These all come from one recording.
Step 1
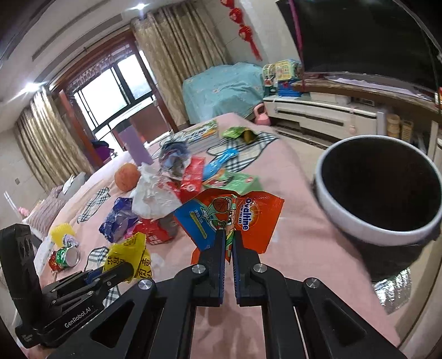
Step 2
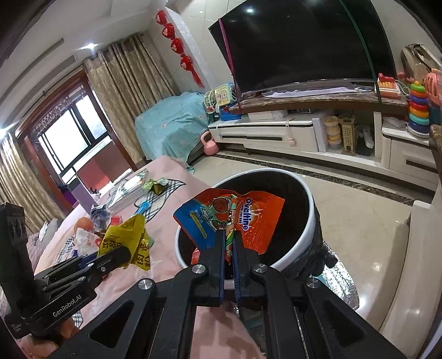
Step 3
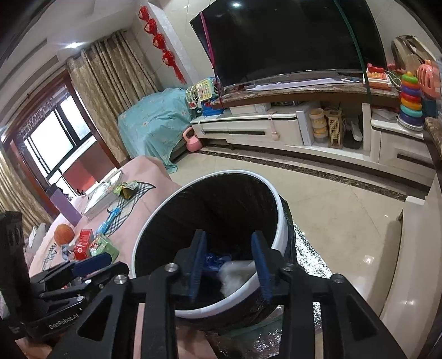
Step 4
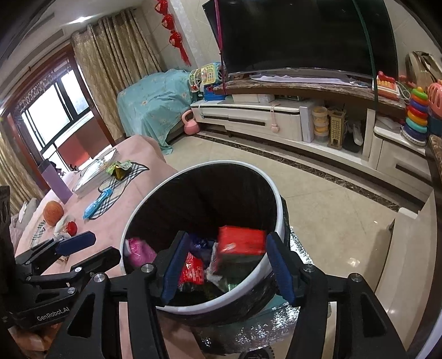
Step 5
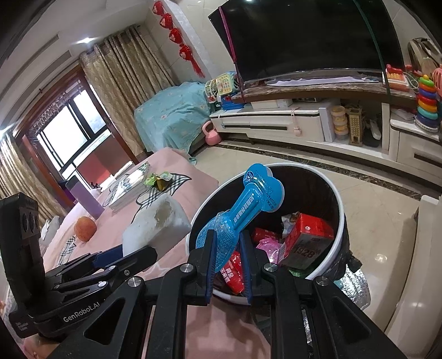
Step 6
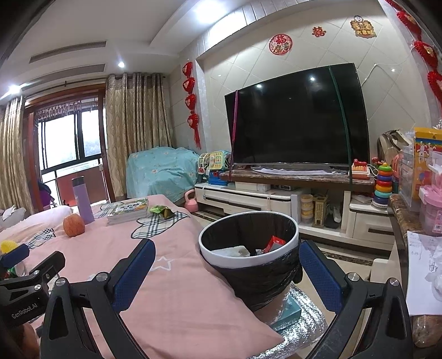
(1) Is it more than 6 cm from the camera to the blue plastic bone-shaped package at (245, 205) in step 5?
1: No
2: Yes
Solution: 2
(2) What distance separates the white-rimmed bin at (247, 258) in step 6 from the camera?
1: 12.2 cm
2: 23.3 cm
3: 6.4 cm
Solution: 2
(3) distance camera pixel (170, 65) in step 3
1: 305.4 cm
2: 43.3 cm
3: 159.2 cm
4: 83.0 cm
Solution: 3
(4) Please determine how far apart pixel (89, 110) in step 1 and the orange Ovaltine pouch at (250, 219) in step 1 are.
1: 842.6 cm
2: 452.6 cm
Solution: 2
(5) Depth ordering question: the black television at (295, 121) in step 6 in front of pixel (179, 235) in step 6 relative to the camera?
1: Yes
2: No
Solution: 2
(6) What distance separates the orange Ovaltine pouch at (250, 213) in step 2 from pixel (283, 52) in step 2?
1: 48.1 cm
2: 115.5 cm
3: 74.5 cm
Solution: 2
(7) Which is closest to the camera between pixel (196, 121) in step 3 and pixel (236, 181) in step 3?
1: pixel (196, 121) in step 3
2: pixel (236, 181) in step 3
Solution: 2
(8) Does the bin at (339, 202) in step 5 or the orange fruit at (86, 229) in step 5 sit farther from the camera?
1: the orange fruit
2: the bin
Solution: 1
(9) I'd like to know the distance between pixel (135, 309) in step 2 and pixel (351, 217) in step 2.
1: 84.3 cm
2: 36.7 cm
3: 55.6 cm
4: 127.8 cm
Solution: 1
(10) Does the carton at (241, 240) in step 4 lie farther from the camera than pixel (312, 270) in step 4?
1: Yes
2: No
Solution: 1
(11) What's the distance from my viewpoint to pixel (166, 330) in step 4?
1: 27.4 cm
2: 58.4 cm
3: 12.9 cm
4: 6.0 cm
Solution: 3
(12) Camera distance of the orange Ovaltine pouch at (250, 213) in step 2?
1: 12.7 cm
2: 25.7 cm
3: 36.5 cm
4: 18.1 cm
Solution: 1
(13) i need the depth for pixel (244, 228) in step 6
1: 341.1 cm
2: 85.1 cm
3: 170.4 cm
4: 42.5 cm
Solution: 4
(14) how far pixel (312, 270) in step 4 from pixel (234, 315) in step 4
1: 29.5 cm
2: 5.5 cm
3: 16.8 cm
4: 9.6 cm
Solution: 4
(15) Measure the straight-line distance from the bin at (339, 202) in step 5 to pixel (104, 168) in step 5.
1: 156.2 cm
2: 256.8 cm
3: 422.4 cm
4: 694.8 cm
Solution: 3
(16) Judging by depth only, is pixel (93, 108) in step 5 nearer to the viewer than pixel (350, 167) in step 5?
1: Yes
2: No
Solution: 2
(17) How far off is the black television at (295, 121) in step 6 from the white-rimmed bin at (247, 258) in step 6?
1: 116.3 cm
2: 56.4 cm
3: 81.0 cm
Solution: 1
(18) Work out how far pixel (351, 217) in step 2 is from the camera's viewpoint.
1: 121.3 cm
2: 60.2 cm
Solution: 2
